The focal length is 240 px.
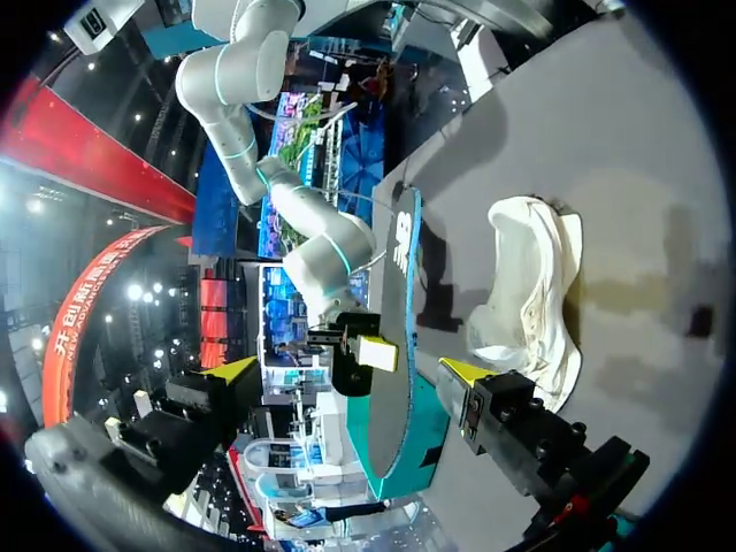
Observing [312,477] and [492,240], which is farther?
[312,477]

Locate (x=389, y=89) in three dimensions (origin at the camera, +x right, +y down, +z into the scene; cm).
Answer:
(41.9, -263.7, 269.8)

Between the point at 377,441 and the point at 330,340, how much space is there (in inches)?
4.90

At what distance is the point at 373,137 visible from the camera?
249.1cm

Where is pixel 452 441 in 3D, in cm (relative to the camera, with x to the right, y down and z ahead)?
(19.8, 35.3, 40.3)

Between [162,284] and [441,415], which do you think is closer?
[441,415]

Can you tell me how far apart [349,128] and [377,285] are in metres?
2.28

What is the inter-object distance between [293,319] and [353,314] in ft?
17.83

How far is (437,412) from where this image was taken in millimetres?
420

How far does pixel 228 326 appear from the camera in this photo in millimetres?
5245

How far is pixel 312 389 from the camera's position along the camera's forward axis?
5.36m

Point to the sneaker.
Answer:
(529, 293)

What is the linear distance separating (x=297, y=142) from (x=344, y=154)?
531 millimetres

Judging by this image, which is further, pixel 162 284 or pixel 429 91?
pixel 162 284

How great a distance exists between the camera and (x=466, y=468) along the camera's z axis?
13.25 inches

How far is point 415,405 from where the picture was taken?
427 millimetres

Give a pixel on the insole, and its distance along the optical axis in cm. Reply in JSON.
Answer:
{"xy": [397, 322], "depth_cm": 19.0}

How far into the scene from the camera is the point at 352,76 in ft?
9.53

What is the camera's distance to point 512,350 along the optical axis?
0.17 metres
